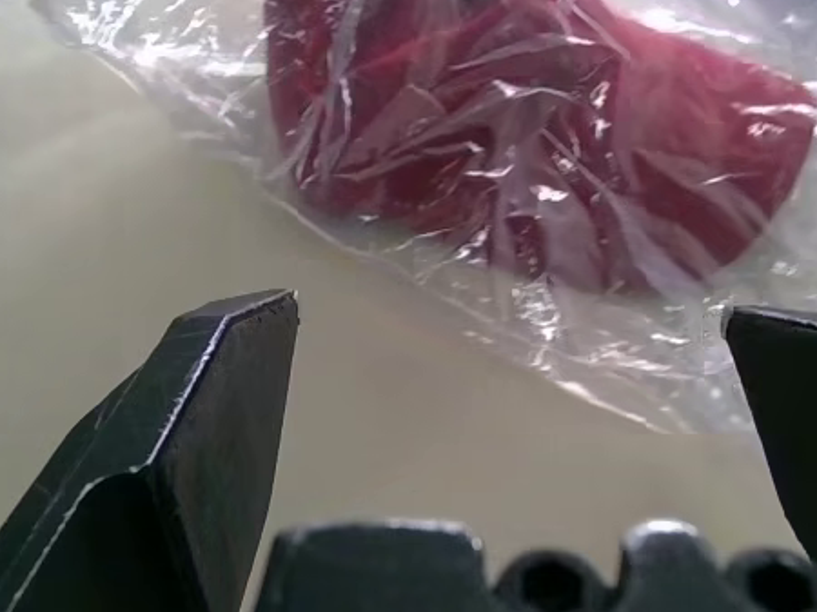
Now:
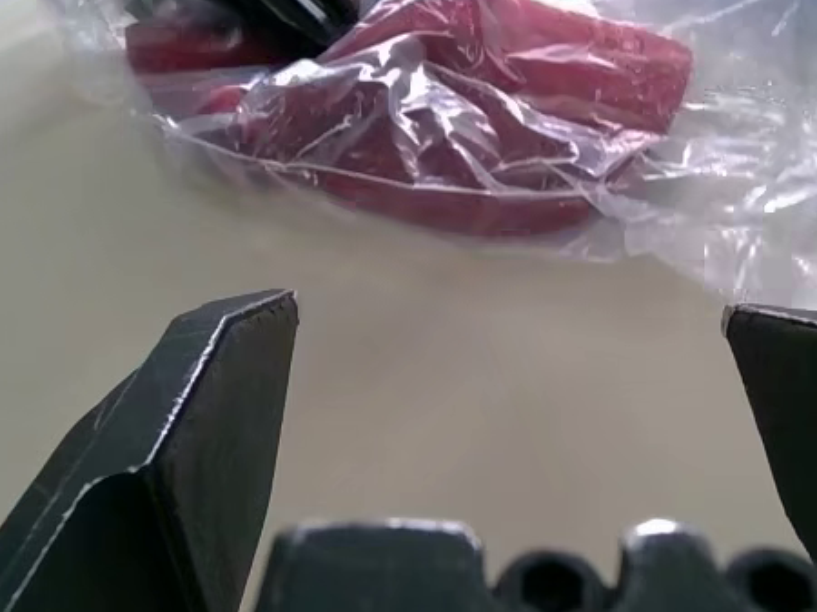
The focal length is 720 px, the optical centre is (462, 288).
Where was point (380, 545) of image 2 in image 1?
on the gripper
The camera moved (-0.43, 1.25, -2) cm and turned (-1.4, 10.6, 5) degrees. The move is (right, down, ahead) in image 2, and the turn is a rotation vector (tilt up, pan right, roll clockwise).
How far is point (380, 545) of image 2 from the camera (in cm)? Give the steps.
Same point in image 1: it moves with the camera, so can't triangulate
Estimated depth: about 5.0 cm
